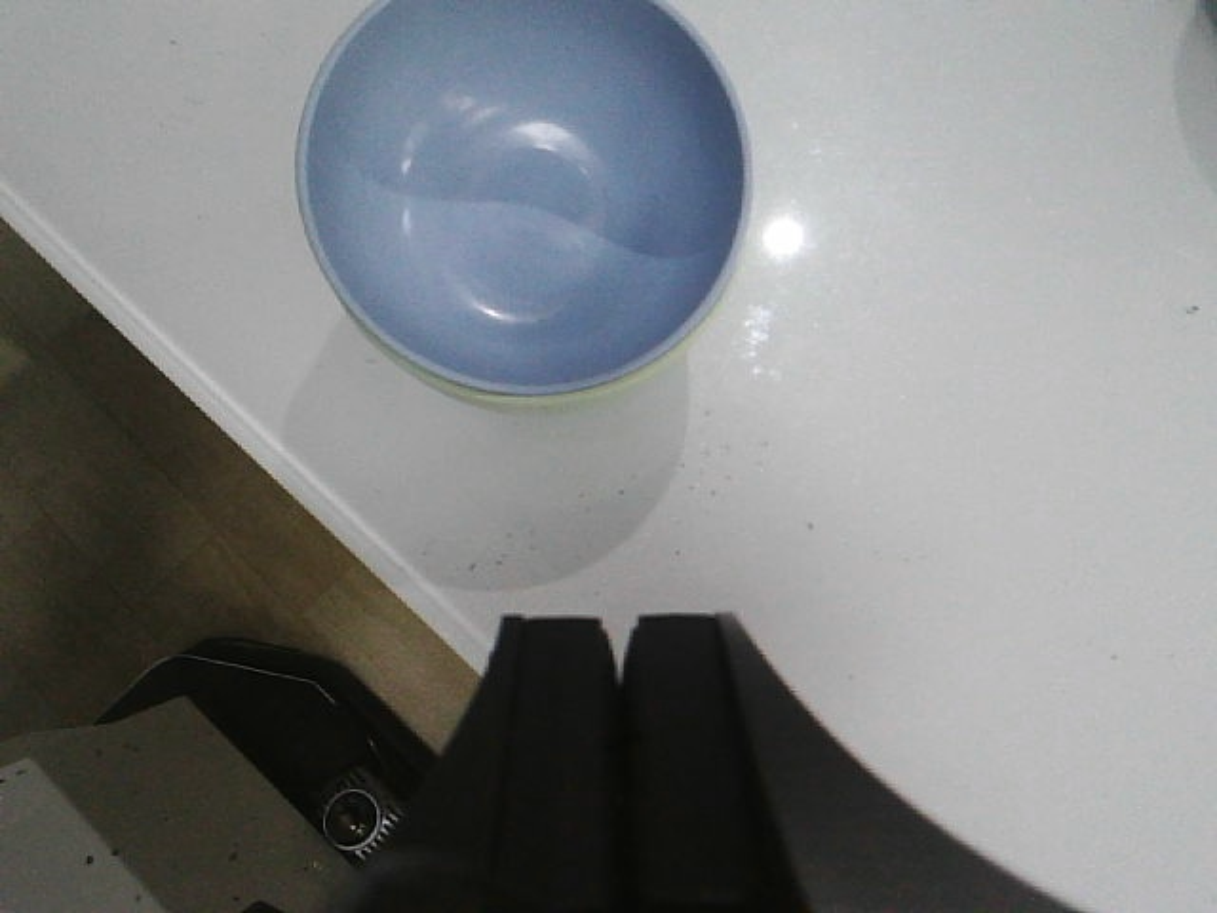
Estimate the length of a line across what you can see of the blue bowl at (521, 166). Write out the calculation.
Physical size ≈ 13.3 cm
Opposite edges: (301, 197), (742, 197)
Size in pixels = 742 - 301 = 441 px
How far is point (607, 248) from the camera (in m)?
0.34
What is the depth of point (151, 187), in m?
0.36
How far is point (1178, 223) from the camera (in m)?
0.36
